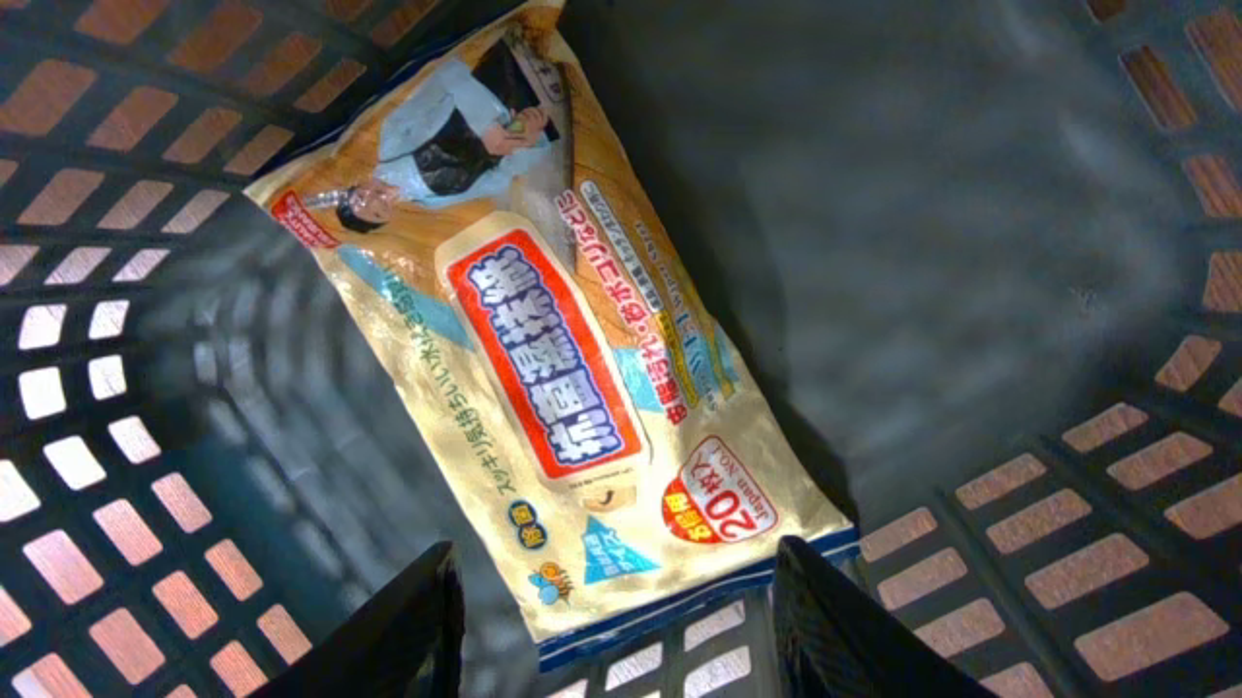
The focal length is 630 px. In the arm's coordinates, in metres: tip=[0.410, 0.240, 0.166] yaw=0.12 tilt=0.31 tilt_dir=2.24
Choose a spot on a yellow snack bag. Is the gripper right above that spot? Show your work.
Yellow snack bag: pixel (468, 212)
Spot straight below the gripper: (676, 393)
Error right in the picture ≈ -0.067 m
Error up in the picture ≈ 0.055 m
Picture right, in the arm's axes = (cos(yaw), sin(yaw)) = (cos(0.12), sin(0.12)) = (0.993, 0.120)
Picture up, in the arm's axes = (-sin(yaw), cos(yaw)) = (-0.120, 0.993)
Move = error right × picture right + error up × picture up = -0.067 × (0.993, 0.120) + 0.055 × (-0.120, 0.993) = (-0.073, 0.047) m
Goal = tip + move = (0.410, 0.240) + (-0.073, 0.047) = (0.337, 0.287) m
Distance to move = √((-0.073)² + 0.047²) = 0.087 m
Lined up (within 0.02 m)? 0.087 ≥ 0.02, so no
